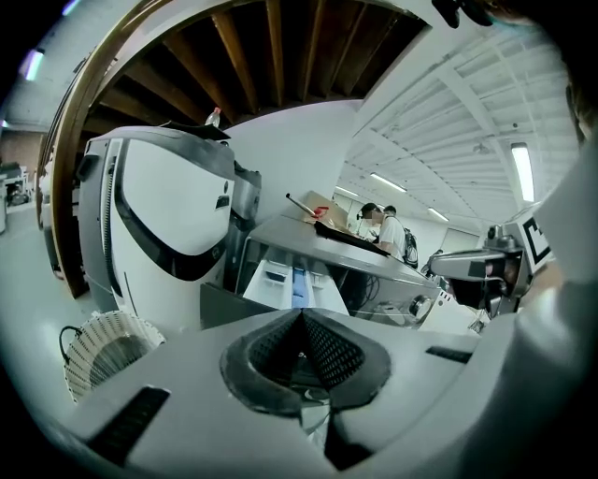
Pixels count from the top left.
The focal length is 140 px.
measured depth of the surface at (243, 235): 1.11 meters
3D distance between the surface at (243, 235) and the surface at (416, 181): 4.13 meters
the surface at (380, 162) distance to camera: 2.79 meters
